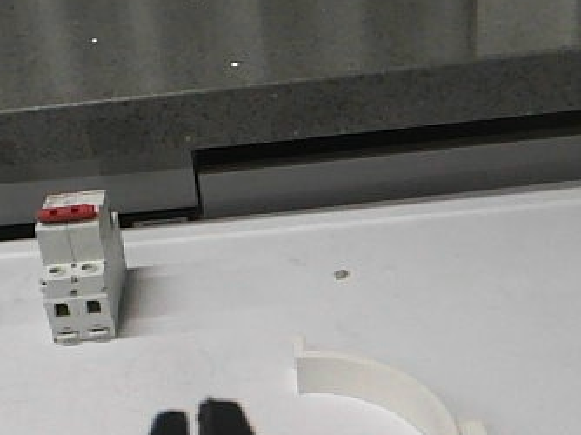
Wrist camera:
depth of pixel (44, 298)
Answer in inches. Its depth is about 17.8 inches.
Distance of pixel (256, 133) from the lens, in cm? Pixel (256, 133) sits about 55.8 centimetres away.
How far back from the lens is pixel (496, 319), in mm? 468 millimetres or so.
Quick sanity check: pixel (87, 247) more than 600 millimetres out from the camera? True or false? False
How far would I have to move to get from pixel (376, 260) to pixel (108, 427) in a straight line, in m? roughly 0.203 metres
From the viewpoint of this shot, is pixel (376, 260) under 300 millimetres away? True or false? False
